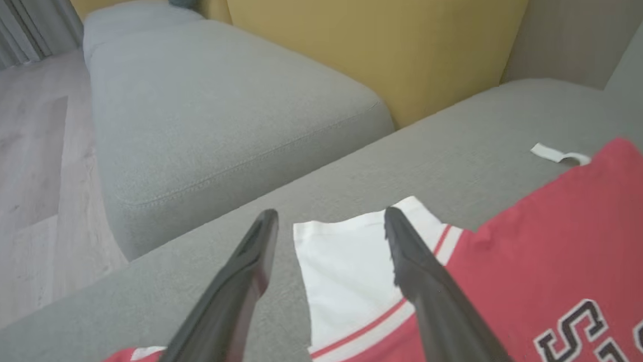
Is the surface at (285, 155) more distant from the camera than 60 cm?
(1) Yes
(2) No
2
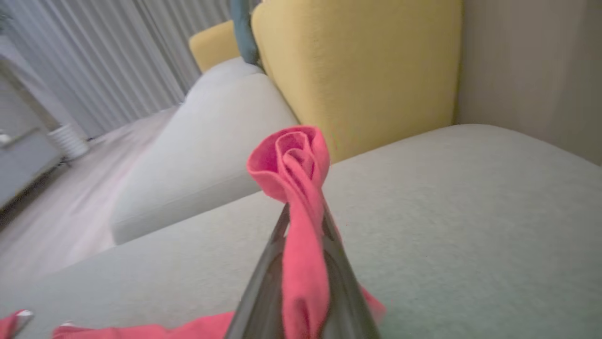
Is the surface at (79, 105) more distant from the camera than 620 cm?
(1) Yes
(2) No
2
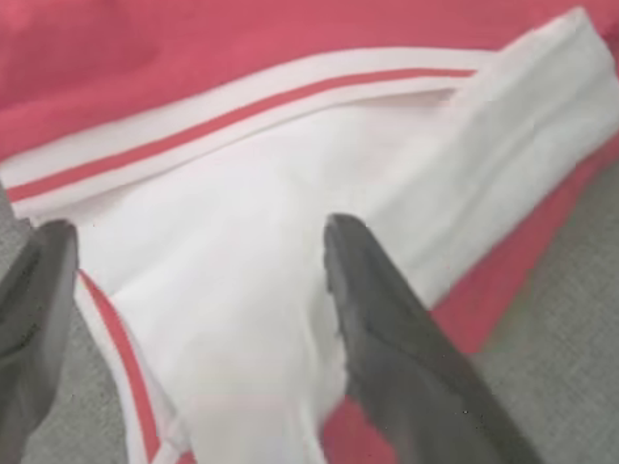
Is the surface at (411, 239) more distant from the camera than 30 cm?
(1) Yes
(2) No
2
